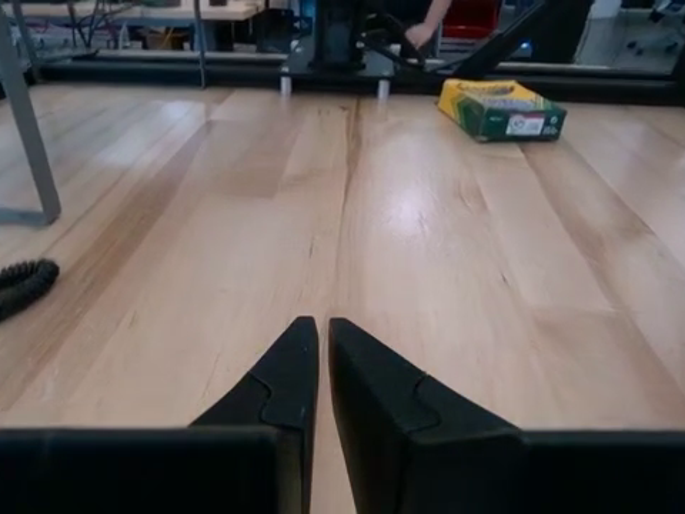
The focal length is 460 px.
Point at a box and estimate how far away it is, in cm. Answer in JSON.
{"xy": [498, 112], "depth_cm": 38.0}
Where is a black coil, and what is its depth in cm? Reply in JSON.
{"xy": [16, 284], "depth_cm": 23.0}
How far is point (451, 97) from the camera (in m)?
0.438
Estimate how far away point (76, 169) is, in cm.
35.3
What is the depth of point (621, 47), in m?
3.380
